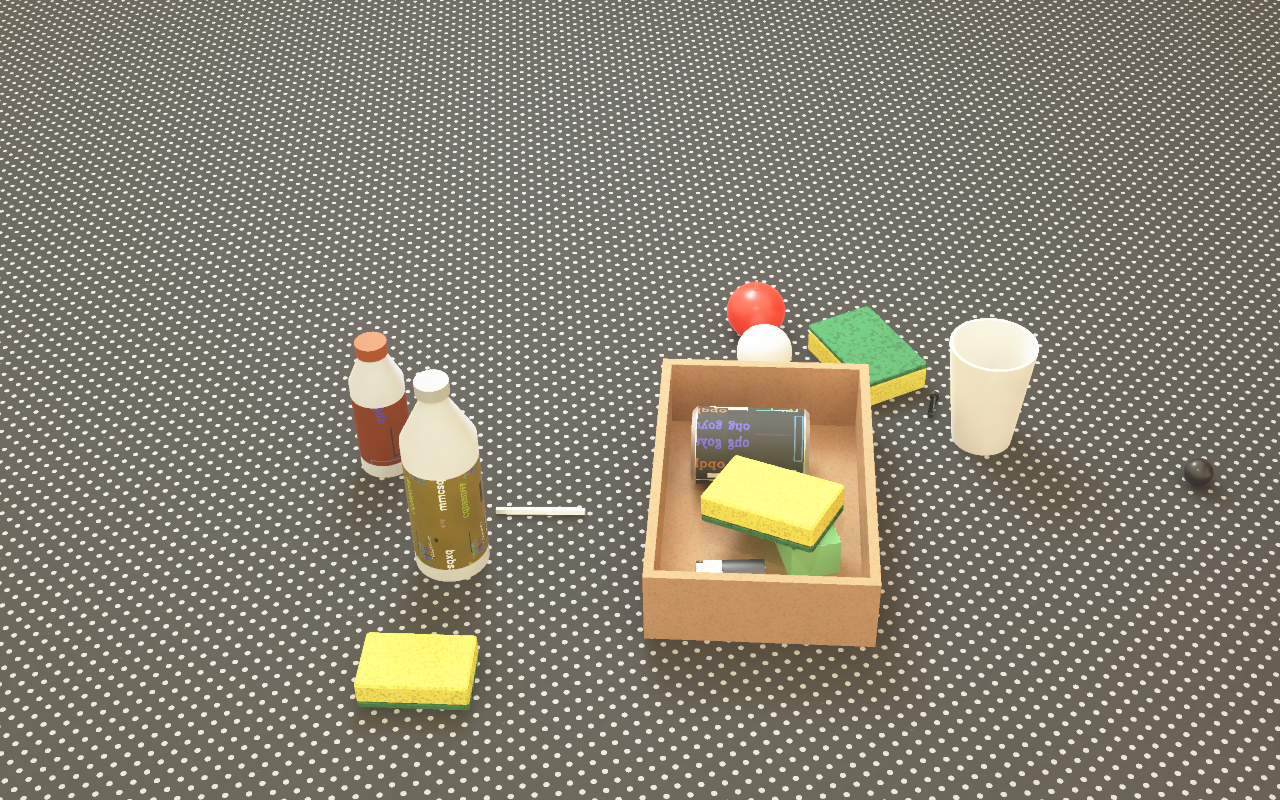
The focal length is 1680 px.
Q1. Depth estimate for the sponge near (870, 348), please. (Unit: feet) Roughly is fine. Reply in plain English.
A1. The sponge near (870, 348) sits about 6 feet away.

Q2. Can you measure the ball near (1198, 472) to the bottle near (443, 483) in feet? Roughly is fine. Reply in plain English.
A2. The distance is about 2 feet.

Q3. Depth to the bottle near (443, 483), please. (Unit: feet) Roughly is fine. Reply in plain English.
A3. I'd estimate 5 feet.

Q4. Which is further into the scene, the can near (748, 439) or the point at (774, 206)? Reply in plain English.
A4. The point at (774, 206).

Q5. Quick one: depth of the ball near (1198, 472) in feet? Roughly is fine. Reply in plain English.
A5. The camera is 5 feet from the ball near (1198, 472).

